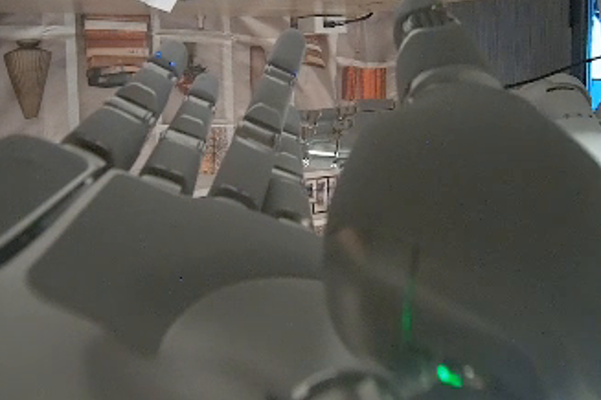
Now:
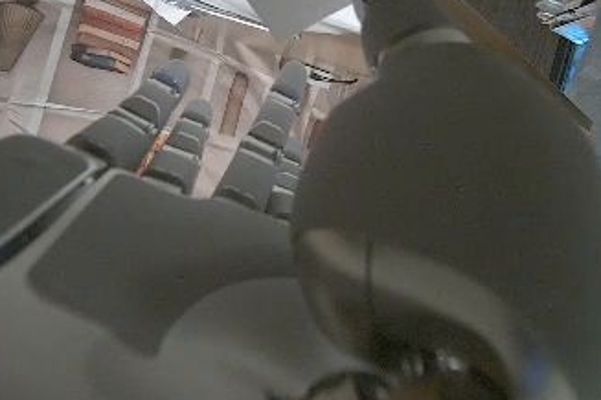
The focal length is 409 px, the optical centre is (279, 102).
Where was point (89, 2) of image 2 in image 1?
[88, 26]
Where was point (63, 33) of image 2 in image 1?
[74, 64]
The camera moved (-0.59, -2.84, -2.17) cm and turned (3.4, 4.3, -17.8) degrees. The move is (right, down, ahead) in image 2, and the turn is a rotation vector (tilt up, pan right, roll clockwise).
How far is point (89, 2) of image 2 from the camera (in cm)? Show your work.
In image 1: (88, 26)
Lens distortion: small, but non-square pixels can throw off triangulation
Depth ≈ 81.9 cm
